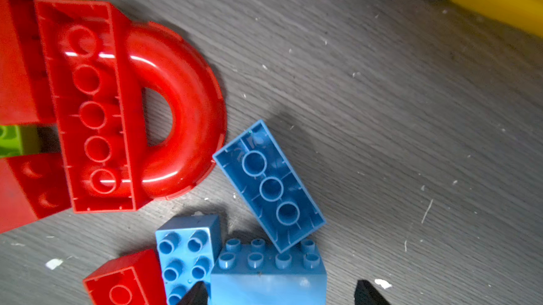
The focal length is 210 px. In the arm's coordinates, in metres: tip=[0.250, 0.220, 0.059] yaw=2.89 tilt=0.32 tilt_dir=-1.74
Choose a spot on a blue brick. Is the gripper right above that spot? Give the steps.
Blue brick: at (258, 276)
Going straight down, the gripper lands at: (283, 262)
Offset right in the image ≈ -0.013 m
Offset up in the image ≈ -0.005 m
Image right, in the arm's axes = (cos(yaw), sin(yaw)) = (cos(2.89), sin(2.89)) = (-0.969, 0.249)
Image up, in the arm's axes = (-sin(yaw), cos(yaw)) = (-0.249, -0.969)
Move = offset right × image right + offset up × image up = -0.013 × (-0.969, 0.249) + (-0.005) × (-0.249, -0.969) = (0.014, 0.002) m
New position = tip + move = (0.250, 0.220) + (0.014, 0.002) = (0.264, 0.222) m
Length of the move = √(0.014² + 0.002²) = 0.014 m
Lined up (within 0.02 m)? 0.014 < 0.02, so yes
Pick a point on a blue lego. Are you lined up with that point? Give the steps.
Blue lego: at (251, 160)
Going straight down, the gripper lands at: (283, 262)
Offset right in the image ≈ -0.019 m
Offset up in the image ≈ 0.052 m
Image right, in the arm's axes = (cos(yaw), sin(yaw)) = (cos(2.89), sin(2.89)) = (-0.969, 0.249)
Image up, in the arm's axes = (-sin(yaw), cos(yaw)) = (-0.249, -0.969)
Move = offset right × image right + offset up × image up = -0.019 × (-0.969, 0.249) + 0.052 × (-0.249, -0.969) = (0.005, -0.055) m
New position = tip + move = (0.250, 0.220) + (0.005, -0.055) = (0.255, 0.165) m
Length of the move = √(0.005² + (-0.055)²) = 0.055 m
Lined up (within 0.02 m)? 0.055 ≥ 0.02, so no
